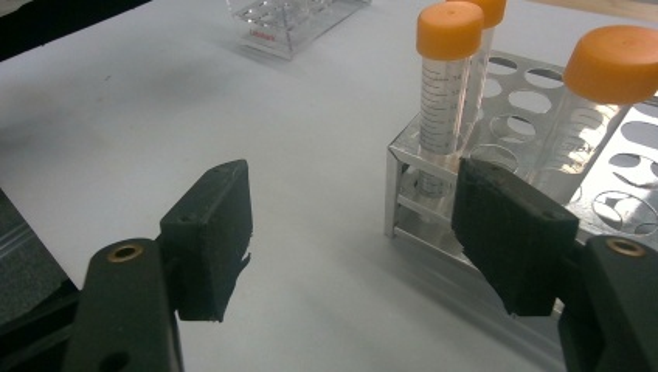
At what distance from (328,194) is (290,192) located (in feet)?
0.09

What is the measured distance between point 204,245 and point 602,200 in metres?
0.14

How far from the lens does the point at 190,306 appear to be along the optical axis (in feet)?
0.24

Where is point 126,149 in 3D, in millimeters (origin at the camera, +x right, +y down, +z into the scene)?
(-169, -30, 280)

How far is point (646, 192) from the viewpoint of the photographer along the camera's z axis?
12.1 cm

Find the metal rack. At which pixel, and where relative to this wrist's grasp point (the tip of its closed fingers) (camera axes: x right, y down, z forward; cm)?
[511,127], offset (7.5, -3.3, 4.1)

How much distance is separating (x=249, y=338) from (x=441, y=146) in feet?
0.44

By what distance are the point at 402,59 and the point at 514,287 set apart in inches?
11.58

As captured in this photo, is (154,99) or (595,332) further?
(154,99)

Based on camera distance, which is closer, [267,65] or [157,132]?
[157,132]

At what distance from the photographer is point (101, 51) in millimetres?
400

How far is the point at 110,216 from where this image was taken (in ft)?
0.77

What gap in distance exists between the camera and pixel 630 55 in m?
0.08

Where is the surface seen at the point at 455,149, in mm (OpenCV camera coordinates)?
(55, -16, 146)

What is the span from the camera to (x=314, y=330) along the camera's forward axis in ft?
0.57

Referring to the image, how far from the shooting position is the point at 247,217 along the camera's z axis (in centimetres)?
9.8

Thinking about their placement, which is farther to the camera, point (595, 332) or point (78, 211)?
point (78, 211)

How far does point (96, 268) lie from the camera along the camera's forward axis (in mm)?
63
